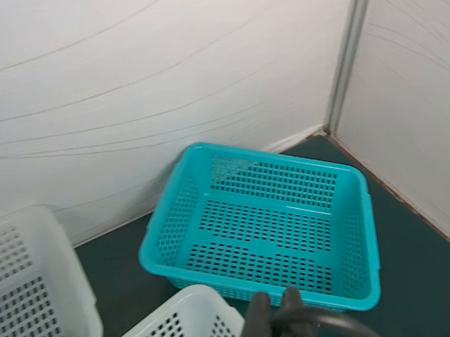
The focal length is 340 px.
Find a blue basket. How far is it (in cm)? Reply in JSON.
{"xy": [261, 222], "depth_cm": 68.0}
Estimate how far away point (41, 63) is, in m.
0.435
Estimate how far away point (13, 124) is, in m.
0.451
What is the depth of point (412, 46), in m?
0.703
